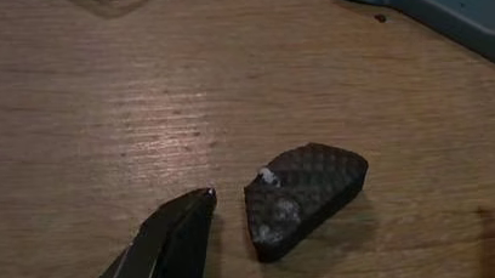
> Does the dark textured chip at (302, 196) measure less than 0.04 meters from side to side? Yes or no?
Yes
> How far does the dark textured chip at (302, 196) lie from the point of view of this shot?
10 centimeters
